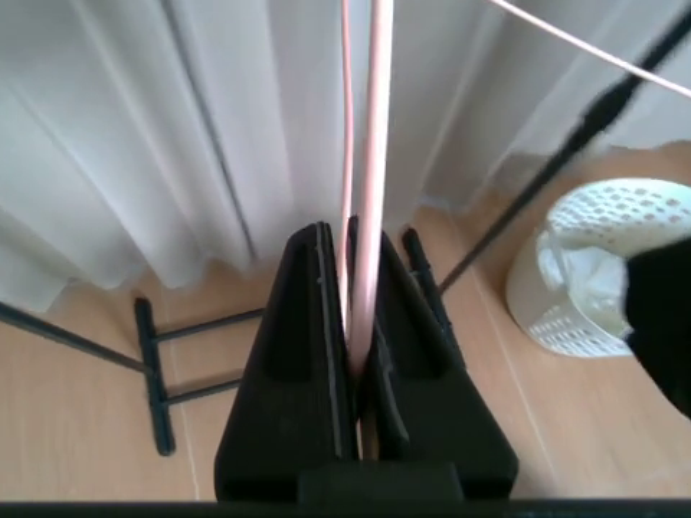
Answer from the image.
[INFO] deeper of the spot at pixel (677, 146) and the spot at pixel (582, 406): The spot at pixel (677, 146)
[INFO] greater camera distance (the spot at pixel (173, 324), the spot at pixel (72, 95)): The spot at pixel (173, 324)
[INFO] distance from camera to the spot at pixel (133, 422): 1138 millimeters
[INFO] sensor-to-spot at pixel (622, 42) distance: 897 millimeters
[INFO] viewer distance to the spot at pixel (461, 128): 1083 millimeters
